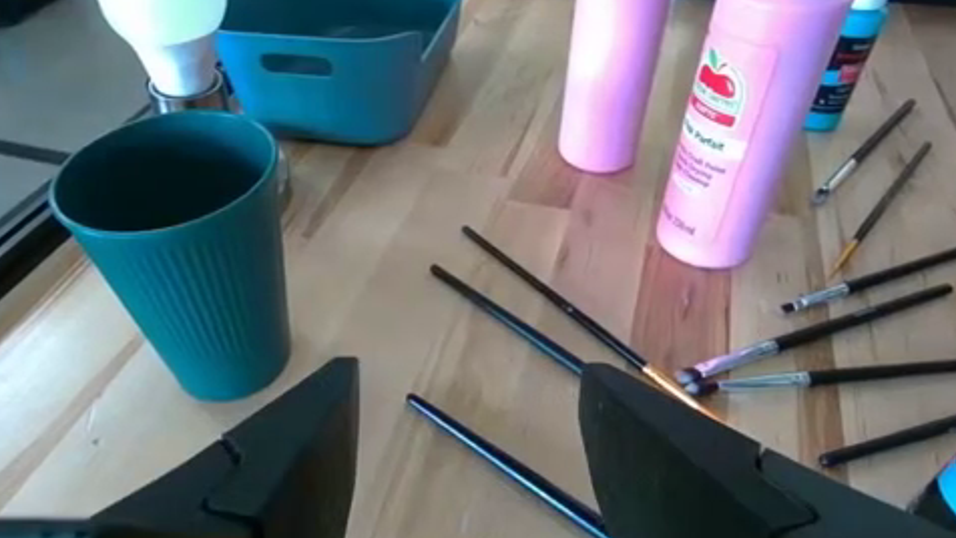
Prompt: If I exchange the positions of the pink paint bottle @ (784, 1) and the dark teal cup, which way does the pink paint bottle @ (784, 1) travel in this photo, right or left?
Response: left

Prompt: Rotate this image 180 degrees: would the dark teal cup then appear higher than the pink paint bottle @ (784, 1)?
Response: yes

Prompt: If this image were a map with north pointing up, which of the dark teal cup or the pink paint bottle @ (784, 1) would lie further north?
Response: the pink paint bottle

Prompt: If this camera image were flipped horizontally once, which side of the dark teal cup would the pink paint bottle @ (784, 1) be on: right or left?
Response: left

